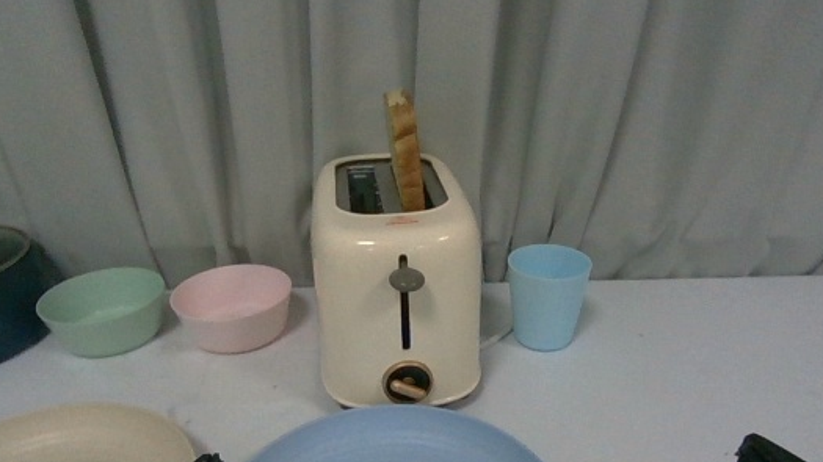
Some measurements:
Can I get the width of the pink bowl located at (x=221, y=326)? 11.0 centimeters
